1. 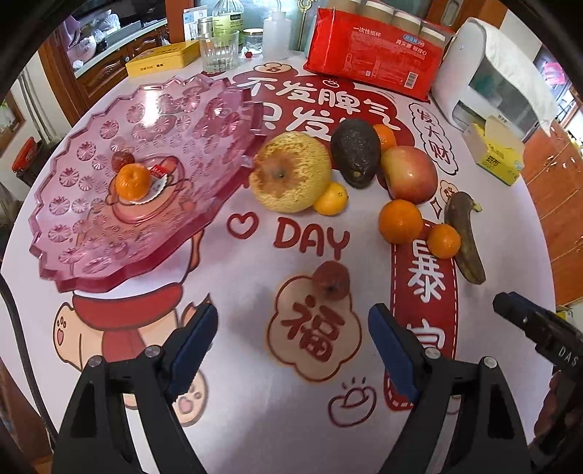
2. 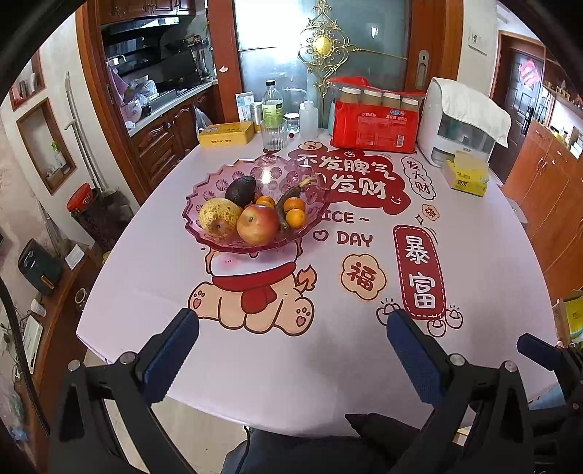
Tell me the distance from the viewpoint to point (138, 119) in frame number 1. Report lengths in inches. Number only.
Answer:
8.4
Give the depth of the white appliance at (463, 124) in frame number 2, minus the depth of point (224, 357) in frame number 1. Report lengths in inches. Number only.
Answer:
11.4
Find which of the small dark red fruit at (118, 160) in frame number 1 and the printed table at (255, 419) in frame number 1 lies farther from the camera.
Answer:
small dark red fruit
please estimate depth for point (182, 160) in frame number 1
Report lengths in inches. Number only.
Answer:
8.9
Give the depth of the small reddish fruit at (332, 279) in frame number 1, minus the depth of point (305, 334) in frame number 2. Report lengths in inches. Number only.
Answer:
-5.6
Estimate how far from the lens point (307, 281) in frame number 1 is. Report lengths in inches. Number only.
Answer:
7.6
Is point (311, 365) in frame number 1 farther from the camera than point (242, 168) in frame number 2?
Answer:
no
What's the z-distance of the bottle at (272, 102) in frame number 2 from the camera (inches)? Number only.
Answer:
25.1
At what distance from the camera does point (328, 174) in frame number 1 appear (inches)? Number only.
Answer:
6.8
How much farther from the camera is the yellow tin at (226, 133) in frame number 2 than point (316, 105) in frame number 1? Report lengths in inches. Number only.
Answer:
14.3
